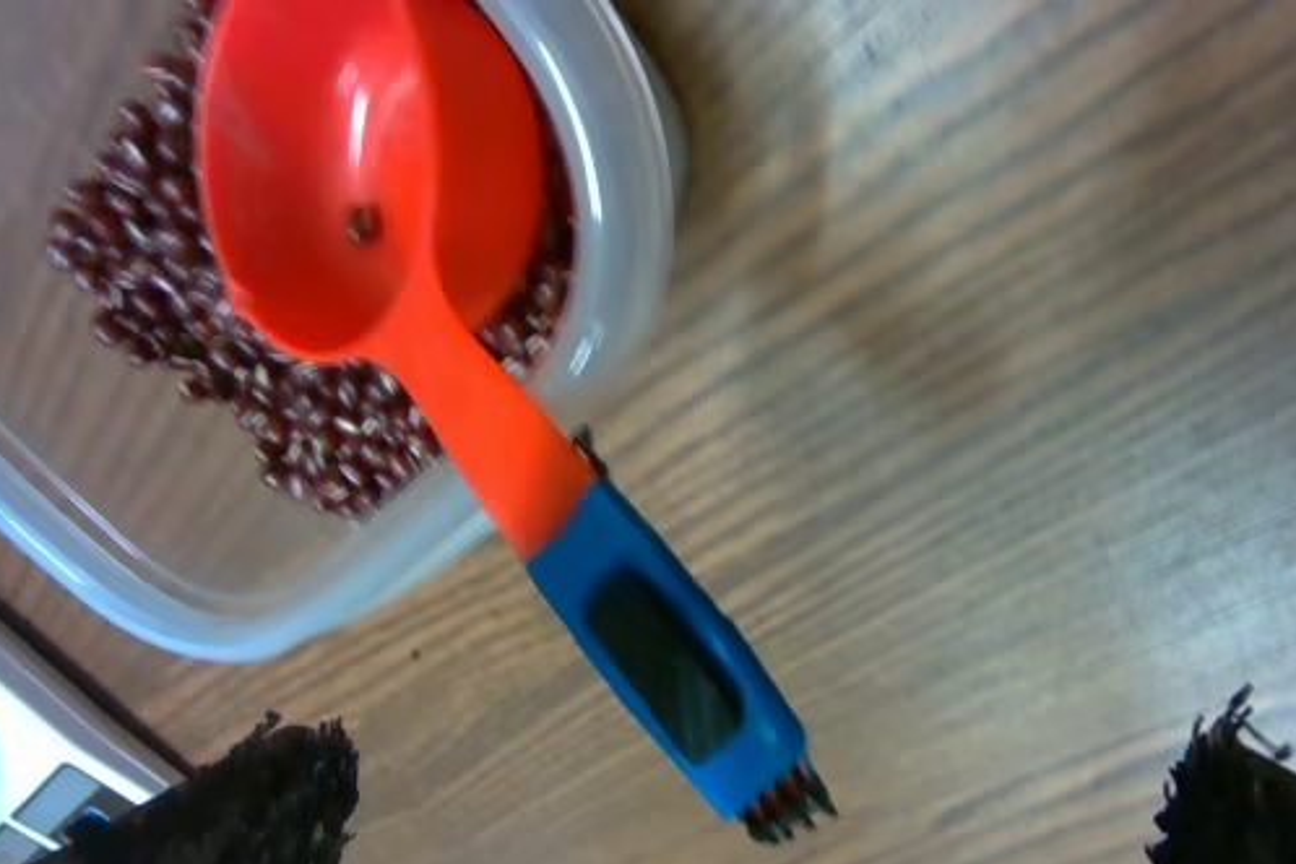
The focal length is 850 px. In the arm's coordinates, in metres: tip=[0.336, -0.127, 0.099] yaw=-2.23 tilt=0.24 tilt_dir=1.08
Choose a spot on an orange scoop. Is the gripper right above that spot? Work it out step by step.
Orange scoop: pixel (368, 118)
Where the gripper would land: (793, 692)
Offset right in the picture ≈ -0.089 m
Offset up in the picture ≈ 0.061 m
Picture right, in the arm's axes = (cos(yaw), sin(yaw)) = (cos(-2.23), sin(-2.23)) = (-0.612, -0.790)
Picture up, in the arm's axes = (-sin(yaw), cos(yaw)) = (0.790, -0.612)
Move = offset right × picture right + offset up × picture up = -0.089 × (-0.612, -0.790) + 0.061 × (0.790, -0.612) = (0.103, 0.033) m
Goal = tip + move = (0.336, -0.127) + (0.103, 0.033) = (0.439, -0.094) m
Distance to move = √(0.103² + 0.033²) = 0.108 m
Lined up (within 0.02 m)? 0.108 ≥ 0.02, so no
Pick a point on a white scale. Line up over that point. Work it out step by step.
White scale: pixel (50, 769)
Where the gripper would land: (793, 692)
Offset right in the picture ≈ -0.295 m
Offset up in the picture ≈ -0.165 m
Picture right, in the arm's axes = (cos(yaw), sin(yaw)) = (cos(-2.23), sin(-2.23)) = (-0.612, -0.790)
Picture up, in the arm's axes = (-sin(yaw), cos(yaw)) = (0.790, -0.612)
Move = offset right × picture right + offset up × picture up = -0.295 × (-0.612, -0.790) + (-0.165) × (0.790, -0.612) = (0.050, 0.334) m
Goal = tip + move = (0.336, -0.127) + (0.050, 0.334) = (0.386, 0.207) m
Distance to move = √(0.050² + 0.334²) = 0.338 m
Lined up before the move (within 0.02 m)? 0.338 ≥ 0.02, so no
